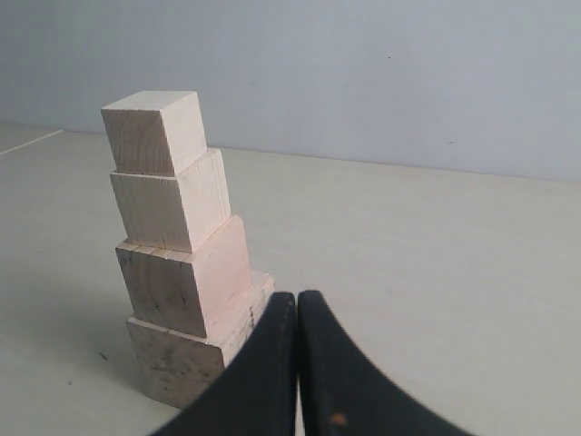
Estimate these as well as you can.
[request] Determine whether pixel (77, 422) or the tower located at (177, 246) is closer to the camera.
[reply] The tower located at (177, 246).
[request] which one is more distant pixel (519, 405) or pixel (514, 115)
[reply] Pixel (514, 115).
